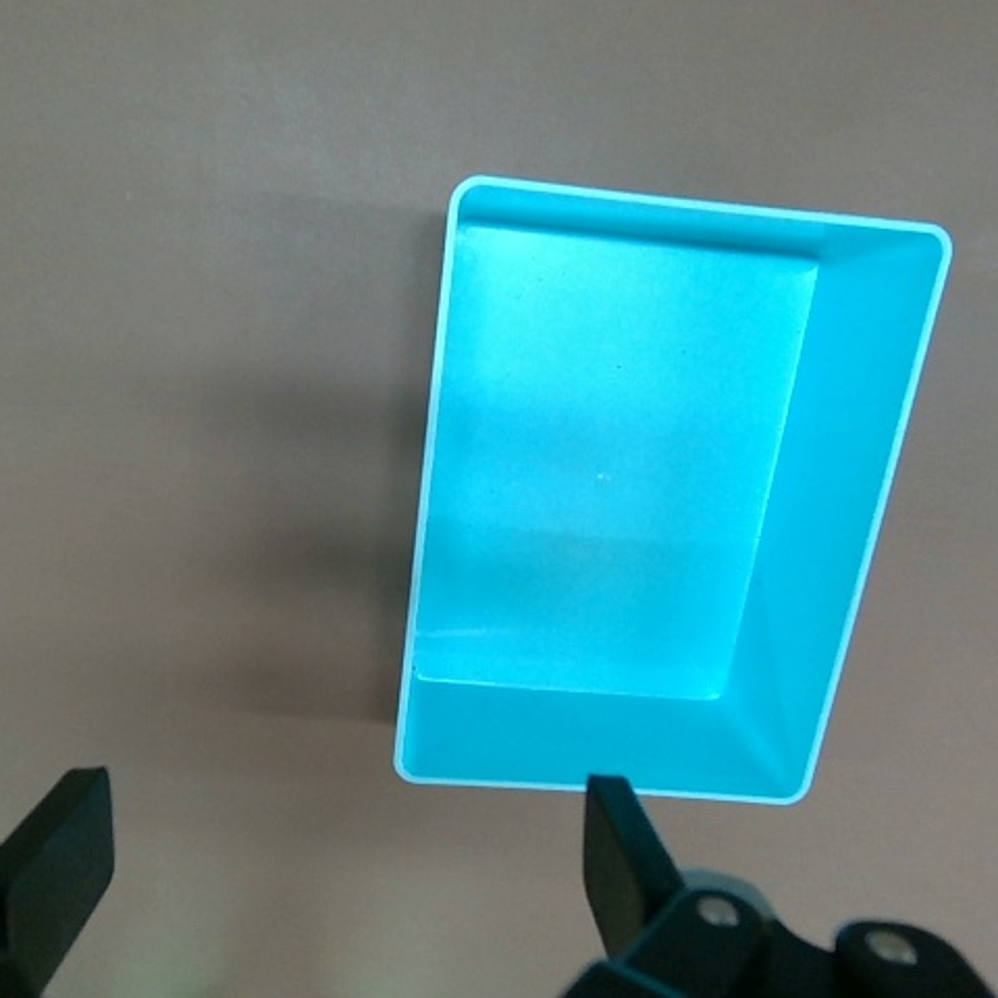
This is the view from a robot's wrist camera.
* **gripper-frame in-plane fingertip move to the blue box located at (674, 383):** Right 7.0 in and up 3.7 in
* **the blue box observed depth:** 19.5 in
